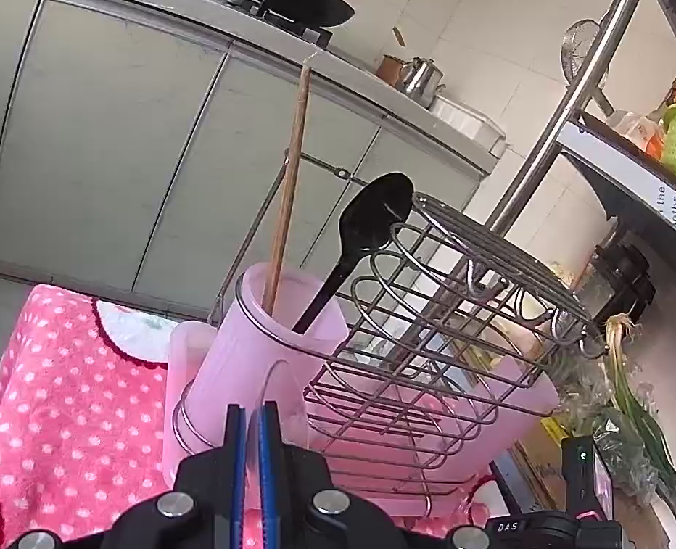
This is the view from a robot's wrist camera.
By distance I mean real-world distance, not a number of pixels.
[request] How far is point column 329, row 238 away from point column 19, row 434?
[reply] 98.6 cm.
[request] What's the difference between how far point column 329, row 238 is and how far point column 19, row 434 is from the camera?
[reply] 94.9 cm.
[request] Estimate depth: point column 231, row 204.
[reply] 101.1 cm.
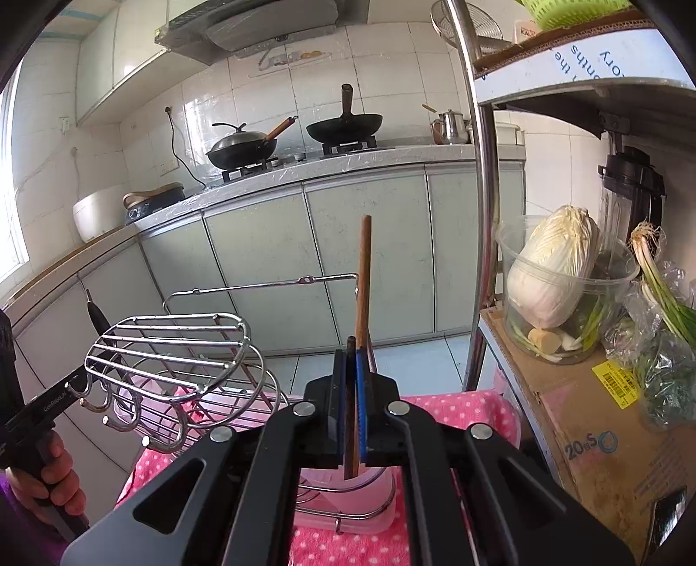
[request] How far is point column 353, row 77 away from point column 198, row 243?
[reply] 108.6 cm.
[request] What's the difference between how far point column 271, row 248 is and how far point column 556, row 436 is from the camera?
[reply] 71.3 cm.
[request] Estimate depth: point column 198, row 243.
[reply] 90.2 cm.
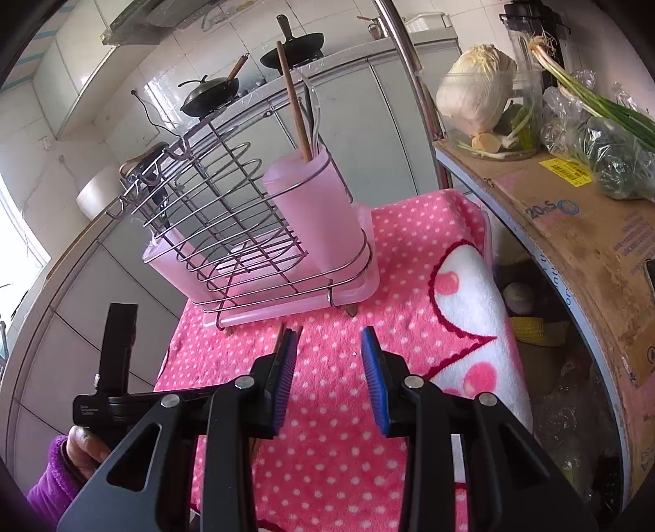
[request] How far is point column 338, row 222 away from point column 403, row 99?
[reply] 85.6 cm.
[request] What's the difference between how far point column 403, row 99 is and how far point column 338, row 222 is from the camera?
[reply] 54.2 cm.
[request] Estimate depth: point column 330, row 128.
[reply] 84.8 cm.
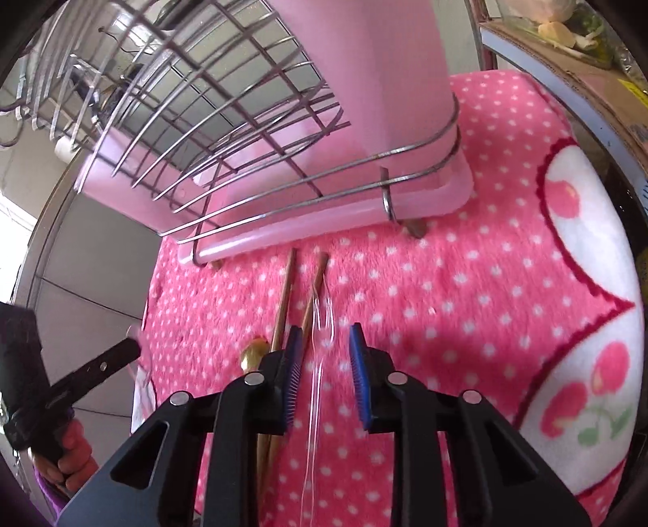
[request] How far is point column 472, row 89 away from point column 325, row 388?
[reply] 27.7 cm.
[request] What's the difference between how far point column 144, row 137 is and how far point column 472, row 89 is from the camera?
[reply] 62.5 cm.
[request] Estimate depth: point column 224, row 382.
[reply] 17.9 cm.
